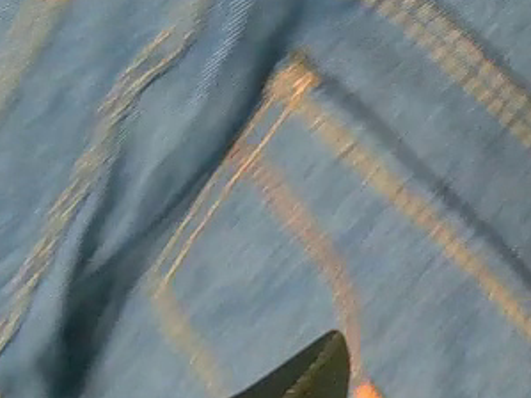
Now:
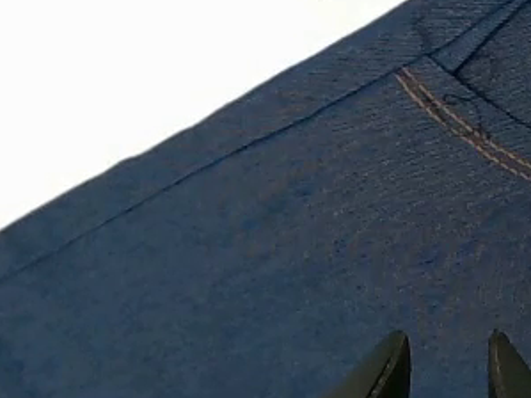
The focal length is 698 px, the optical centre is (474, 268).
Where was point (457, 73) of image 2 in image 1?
out of view
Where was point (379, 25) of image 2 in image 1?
out of view
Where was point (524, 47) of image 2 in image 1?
out of view
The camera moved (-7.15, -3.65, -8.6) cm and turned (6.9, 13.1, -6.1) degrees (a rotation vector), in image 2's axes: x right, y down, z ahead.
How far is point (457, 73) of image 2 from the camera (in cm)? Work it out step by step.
In image 1: out of view, so can't triangulate
Depth ~ 24.3 cm
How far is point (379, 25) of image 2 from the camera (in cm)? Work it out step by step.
In image 1: out of view, so can't triangulate
Depth ~ 24.3 cm
